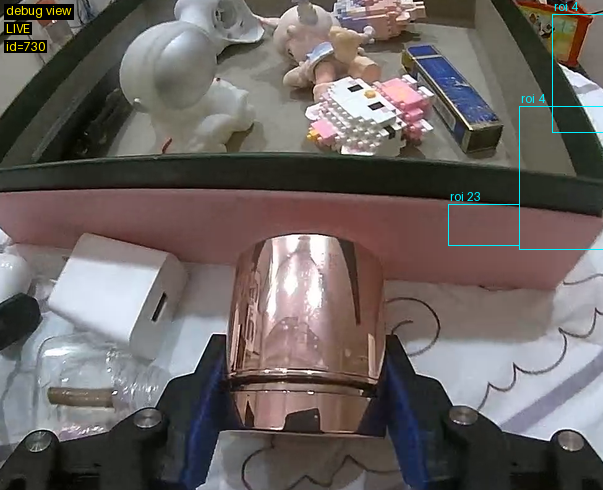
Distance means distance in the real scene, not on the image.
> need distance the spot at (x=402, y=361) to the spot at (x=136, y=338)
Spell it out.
Four inches
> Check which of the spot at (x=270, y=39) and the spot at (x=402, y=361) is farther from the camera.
The spot at (x=270, y=39)
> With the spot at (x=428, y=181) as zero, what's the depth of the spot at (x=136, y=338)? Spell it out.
One inch
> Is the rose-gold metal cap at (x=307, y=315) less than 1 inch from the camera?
No
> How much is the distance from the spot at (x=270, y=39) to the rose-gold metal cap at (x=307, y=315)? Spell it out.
Nine inches
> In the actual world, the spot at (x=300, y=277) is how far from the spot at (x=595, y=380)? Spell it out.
Five inches
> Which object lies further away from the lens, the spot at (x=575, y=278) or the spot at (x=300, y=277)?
The spot at (x=575, y=278)
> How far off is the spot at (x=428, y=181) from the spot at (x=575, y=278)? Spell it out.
Three inches
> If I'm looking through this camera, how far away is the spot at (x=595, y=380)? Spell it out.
Four inches
